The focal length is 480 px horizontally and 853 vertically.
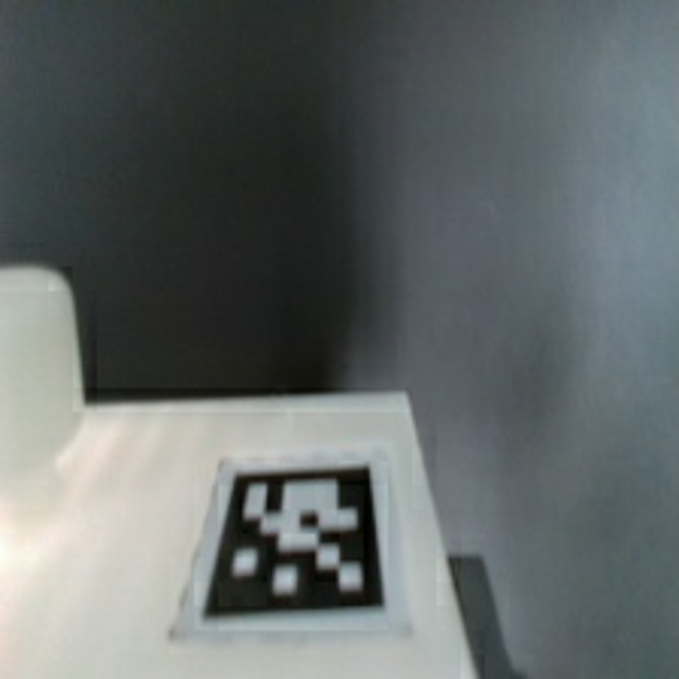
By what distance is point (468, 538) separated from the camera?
114 millimetres

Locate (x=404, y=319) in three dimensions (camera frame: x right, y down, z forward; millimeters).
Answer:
(13, -2, 104)

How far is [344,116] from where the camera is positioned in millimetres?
96

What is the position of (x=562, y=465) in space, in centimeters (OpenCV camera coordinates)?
(5.0, 1.7, 11.1)

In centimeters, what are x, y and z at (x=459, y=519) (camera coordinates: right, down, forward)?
(2.7, 2.5, 11.3)

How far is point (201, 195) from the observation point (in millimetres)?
98

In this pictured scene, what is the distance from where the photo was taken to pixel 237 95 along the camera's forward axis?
0.310ft

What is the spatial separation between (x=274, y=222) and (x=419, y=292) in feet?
0.105

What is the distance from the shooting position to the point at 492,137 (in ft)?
0.321

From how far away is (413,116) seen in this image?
3.80 inches

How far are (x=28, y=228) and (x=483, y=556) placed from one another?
10.7 cm

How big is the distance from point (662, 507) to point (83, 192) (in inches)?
5.32

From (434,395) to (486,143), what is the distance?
0.032 m

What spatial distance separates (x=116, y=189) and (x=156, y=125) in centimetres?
1.1

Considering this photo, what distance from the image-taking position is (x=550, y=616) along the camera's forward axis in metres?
0.118

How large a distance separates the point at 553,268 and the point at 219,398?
7.4 centimetres

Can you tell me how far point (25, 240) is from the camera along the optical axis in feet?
0.321

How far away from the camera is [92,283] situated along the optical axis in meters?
0.100
